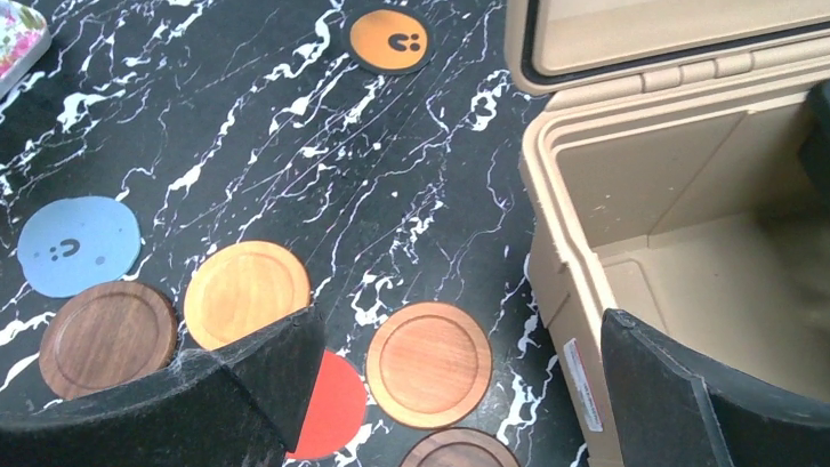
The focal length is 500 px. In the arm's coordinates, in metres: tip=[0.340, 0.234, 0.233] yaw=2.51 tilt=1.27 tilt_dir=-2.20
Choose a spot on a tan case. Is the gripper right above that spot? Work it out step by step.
Tan case: at (691, 238)
Spot straight below the gripper: (465, 402)
Error right in the picture: about 0.179 m
Error up in the picture: about 0.126 m
Picture right, in the arm's axes = (cos(yaw), sin(yaw)) = (cos(2.51), sin(2.51)) = (-0.807, 0.590)
Picture up, in the arm's axes = (-sin(yaw), cos(yaw)) = (-0.590, -0.807)
Move = error right * picture right + error up * picture up = 0.179 * (-0.807, 0.590) + 0.126 * (-0.590, -0.807) = (-0.219, 0.004) m
Target = tip + move = (0.340, 0.234) + (-0.219, 0.004) = (0.121, 0.238) m
Length of the move = sqrt((-0.219)^2 + 0.004^2) = 0.219 m
Lined up (within 0.02 m)? 0.219 >= 0.02, so no
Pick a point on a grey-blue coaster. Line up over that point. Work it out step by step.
Grey-blue coaster: at (79, 247)
Spot straight below the gripper: (465, 402)
Error right in the picture: about -0.298 m
Error up in the picture: about 0.114 m
Picture right, in the arm's axes = (cos(yaw), sin(yaw)) = (cos(2.51), sin(2.51)) = (-0.807, 0.590)
Picture up, in the arm's axes = (-sin(yaw), cos(yaw)) = (-0.590, -0.807)
Move = error right * picture right + error up * picture up = -0.298 * (-0.807, 0.590) + 0.114 * (-0.590, -0.807) = (0.173, -0.268) m
Target = tip + move = (0.340, 0.234) + (0.173, -0.268) = (0.513, -0.034) m
Length of the move = sqrt(0.173^2 + (-0.268)^2) = 0.319 m
Lined up to begin with (within 0.02 m)? 0.319 >= 0.02, so no
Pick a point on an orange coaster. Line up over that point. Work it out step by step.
Orange coaster: at (250, 281)
Spot straight below the gripper: (465, 402)
Error right in the picture: about -0.161 m
Error up in the picture: about 0.087 m
Picture right, in the arm's axes = (cos(yaw), sin(yaw)) = (cos(2.51), sin(2.51)) = (-0.807, 0.590)
Picture up, in the arm's axes = (-sin(yaw), cos(yaw)) = (-0.590, -0.807)
Move = error right * picture right + error up * picture up = -0.161 * (-0.807, 0.590) + 0.087 * (-0.590, -0.807) = (0.079, -0.165) m
Target = tip + move = (0.340, 0.234) + (0.079, -0.165) = (0.419, 0.069) m
Length of the move = sqrt(0.079^2 + (-0.165)^2) = 0.183 m
Lined up to begin with (within 0.02 m)? 0.183 >= 0.02, so no
